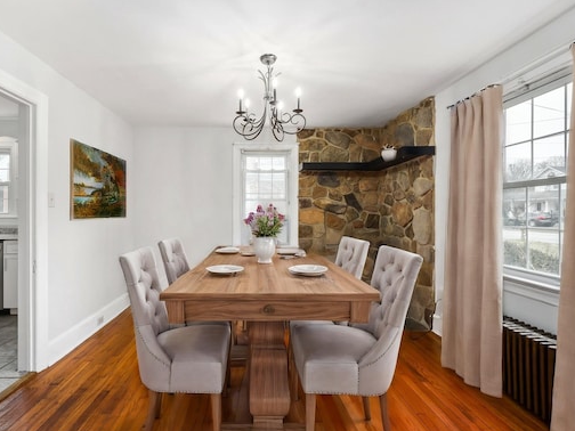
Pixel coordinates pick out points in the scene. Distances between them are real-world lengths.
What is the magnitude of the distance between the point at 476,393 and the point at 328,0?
263cm

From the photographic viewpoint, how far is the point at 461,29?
2278mm

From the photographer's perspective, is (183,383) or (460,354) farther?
(460,354)

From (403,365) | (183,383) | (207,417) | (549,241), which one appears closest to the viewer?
(183,383)

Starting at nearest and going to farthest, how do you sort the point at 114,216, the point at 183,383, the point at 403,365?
the point at 183,383 → the point at 403,365 → the point at 114,216

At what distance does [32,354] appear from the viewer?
2.43 metres

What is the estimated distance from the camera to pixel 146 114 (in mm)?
4040

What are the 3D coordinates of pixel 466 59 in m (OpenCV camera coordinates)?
(1.34, -1.18, 2.76)

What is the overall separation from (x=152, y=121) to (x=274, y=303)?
3603mm

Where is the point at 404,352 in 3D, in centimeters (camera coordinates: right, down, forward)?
(100, 119, 311)

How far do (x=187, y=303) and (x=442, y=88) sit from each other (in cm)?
307

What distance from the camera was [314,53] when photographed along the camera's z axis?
8.29 ft

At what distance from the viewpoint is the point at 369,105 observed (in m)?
3.85

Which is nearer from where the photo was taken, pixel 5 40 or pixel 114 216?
pixel 5 40

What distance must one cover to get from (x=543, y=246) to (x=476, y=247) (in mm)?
381

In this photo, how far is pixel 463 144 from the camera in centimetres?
280

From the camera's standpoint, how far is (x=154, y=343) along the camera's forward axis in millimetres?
1645

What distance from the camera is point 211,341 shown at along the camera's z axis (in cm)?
185

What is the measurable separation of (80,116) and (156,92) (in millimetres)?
752

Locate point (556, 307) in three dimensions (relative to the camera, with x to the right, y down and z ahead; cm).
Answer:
(162, 56, 226)

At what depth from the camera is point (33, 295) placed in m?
2.43

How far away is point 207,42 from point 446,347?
2.87 meters

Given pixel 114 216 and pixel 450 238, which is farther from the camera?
pixel 114 216
